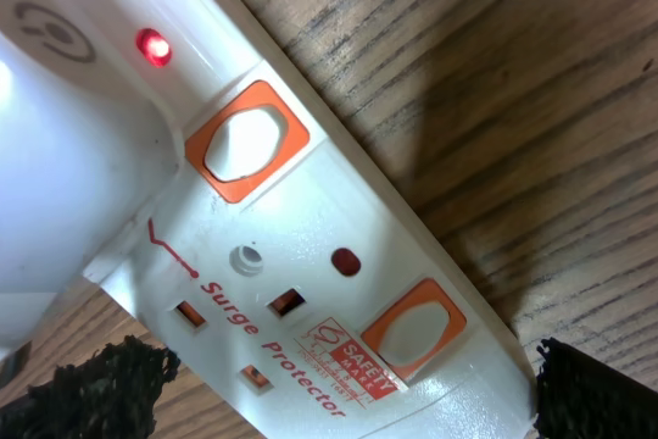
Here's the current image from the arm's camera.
[request] How much left-right adjustment before the fingers are lined up with the orange switch seen at (422, 322)?
[reply] right: 16 mm
[request] How much left-right adjustment before the fingers are lined up with the red light seen at (154, 46)?
[reply] left: 36 mm
[request] The red light seen at (154, 46) relative to the end effector axis, up/down, as seen from the wrist camera?
[reply] up: 70 mm
